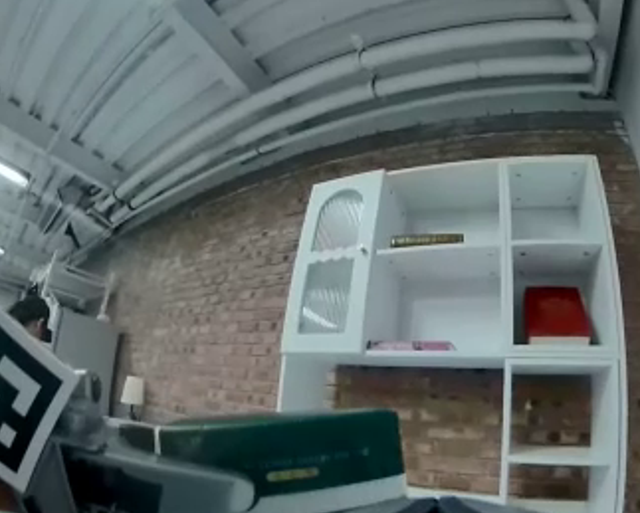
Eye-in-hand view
### Camera distance of the spot at <597, 107>?
Options: 1100 millimeters | 2355 millimeters | 5045 millimeters | 10804 millimeters
1100 millimeters

### Going by depth from the camera, is the spot at <333, 476> the nearer one relative to the spot at <504, 78>?
Options: No | Yes
Yes

### Distance of the spot at <333, 476> relative to the spot at <581, 163>?
Options: 1074 millimeters | 390 millimeters | 767 millimeters | 547 millimeters
1074 millimeters

### Estimate how far from the lens the spot at <401, 309> is.
Options: 2322 millimeters | 1082 millimeters | 4983 millimeters
1082 millimeters

### At what distance from the camera does the spot at <621, 349> appear?
Options: 437 millimeters | 103 millimeters | 270 millimeters | 167 millimeters
437 millimeters

